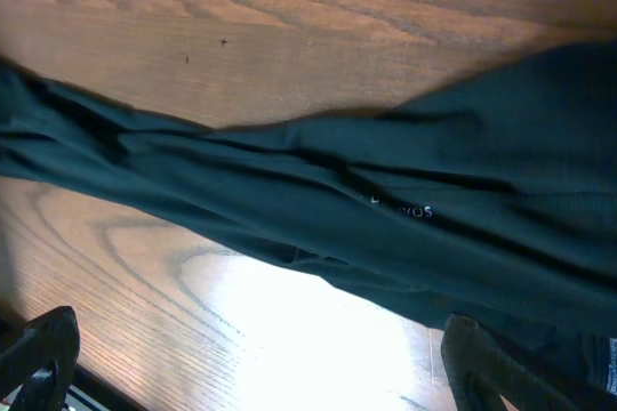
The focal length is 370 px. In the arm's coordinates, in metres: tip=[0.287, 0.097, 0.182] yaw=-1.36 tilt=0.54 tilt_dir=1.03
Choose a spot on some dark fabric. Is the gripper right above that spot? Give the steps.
Dark fabric: pixel (445, 203)
Spot straight below the gripper: (363, 239)
Offset right in the image ≈ 0.049 m
Offset up in the image ≈ 0.026 m
Image right, in the arm's axes = (cos(yaw), sin(yaw)) = (cos(-1.36), sin(-1.36)) = (0.209, -0.978)
Image up, in the arm's axes = (-sin(yaw), cos(yaw)) = (0.978, 0.209)
Move = offset right · image right + offset up · image up = 0.049 · (0.209, -0.978) + 0.026 · (0.978, 0.209) = (0.036, -0.042) m
Target = tip + move = (0.287, 0.097) + (0.036, -0.042) = (0.323, 0.055) m
Distance to move = √(0.036² + (-0.042)²) = 0.055 m
Lined up (within 0.02 m)? 0.055 ≥ 0.02, so no
